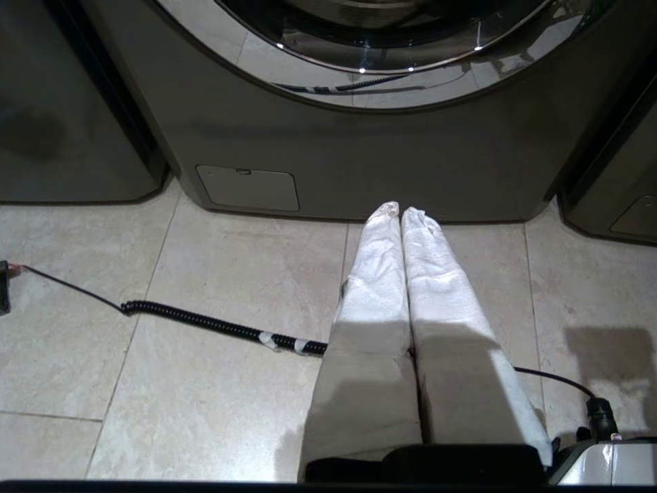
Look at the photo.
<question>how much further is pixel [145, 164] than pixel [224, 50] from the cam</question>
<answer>About 29.9 centimetres.</answer>
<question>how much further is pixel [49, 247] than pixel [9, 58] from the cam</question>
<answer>About 25.3 centimetres.</answer>
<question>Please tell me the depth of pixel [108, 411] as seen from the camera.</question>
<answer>About 71.8 centimetres.</answer>
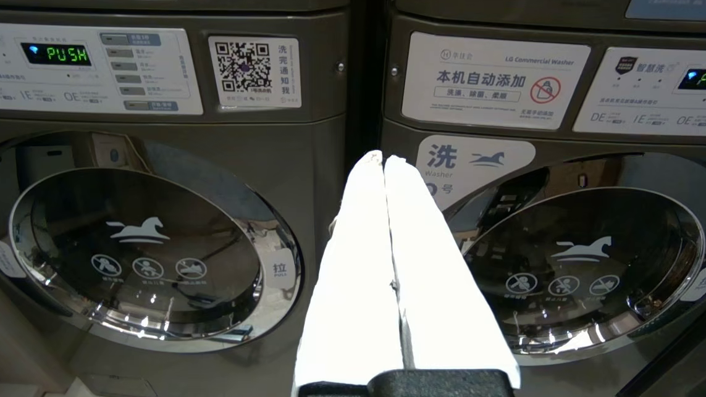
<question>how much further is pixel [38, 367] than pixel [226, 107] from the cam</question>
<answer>About 51.4 centimetres.</answer>
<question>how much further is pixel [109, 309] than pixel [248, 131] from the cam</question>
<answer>About 27.0 centimetres.</answer>
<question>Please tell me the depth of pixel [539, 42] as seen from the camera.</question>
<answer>About 43.5 centimetres.</answer>
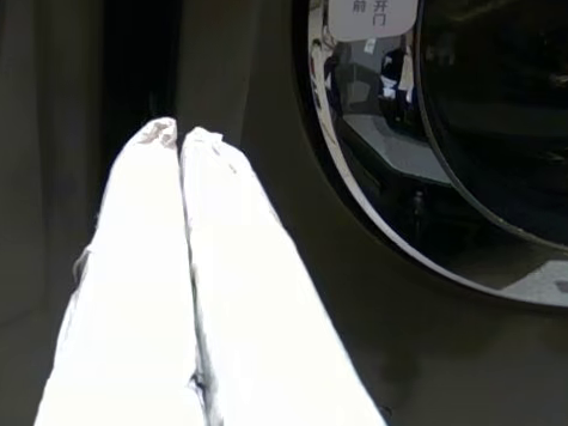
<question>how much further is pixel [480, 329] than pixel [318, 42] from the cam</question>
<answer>About 20.3 centimetres.</answer>
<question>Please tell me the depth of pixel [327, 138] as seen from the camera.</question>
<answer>About 55.5 centimetres.</answer>
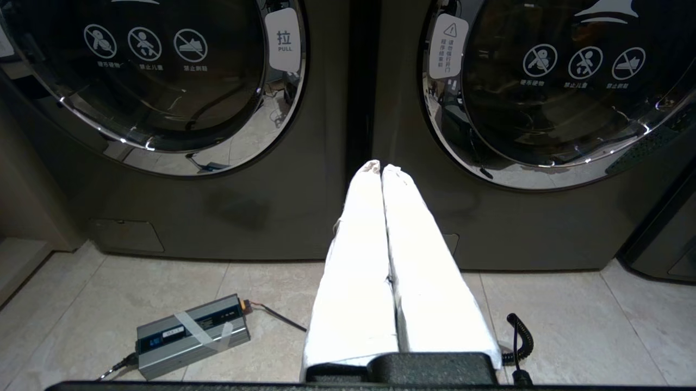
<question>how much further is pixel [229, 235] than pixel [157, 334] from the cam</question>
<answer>About 13.6 centimetres.</answer>
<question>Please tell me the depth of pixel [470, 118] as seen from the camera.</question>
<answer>About 65.7 centimetres.</answer>
